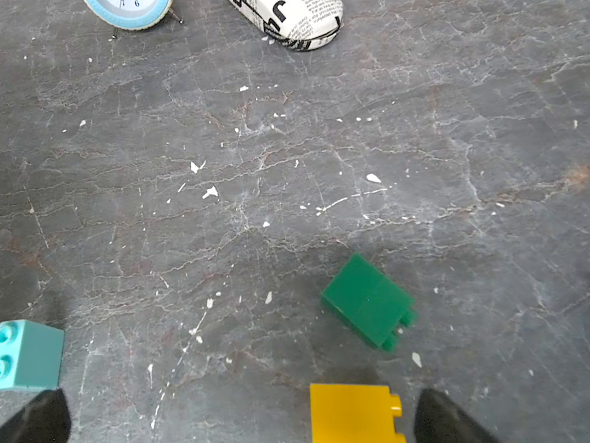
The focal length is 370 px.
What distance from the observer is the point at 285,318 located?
0.222m

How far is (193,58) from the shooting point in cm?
30.3

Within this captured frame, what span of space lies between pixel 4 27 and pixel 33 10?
0.034 m

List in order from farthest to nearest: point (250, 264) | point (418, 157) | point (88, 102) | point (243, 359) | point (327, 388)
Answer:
point (88, 102), point (418, 157), point (250, 264), point (243, 359), point (327, 388)

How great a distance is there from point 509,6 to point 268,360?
31.1 centimetres

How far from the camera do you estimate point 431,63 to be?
29.0cm

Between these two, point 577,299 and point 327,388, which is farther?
point 577,299

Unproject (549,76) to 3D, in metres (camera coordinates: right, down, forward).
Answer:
(0.176, -0.096, 0.281)

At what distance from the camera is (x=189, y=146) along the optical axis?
0.269m

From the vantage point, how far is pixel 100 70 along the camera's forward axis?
303mm

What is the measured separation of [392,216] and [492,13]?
188 mm

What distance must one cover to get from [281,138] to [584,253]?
0.190 metres

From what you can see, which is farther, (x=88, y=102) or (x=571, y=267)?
(x=88, y=102)

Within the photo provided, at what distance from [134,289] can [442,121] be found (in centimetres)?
23.5

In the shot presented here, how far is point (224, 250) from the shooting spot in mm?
238

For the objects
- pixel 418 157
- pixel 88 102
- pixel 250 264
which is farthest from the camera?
pixel 88 102

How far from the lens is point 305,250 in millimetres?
237

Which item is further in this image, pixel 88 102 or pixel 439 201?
pixel 88 102

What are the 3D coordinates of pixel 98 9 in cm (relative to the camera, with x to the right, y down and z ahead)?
(-16.4, -16.5, 27.9)

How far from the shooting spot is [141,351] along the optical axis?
0.708 feet

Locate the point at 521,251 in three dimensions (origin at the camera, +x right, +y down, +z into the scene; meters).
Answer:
(0.128, 0.015, 0.234)

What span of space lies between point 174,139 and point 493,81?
0.237 metres

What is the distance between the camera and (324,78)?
0.289 metres
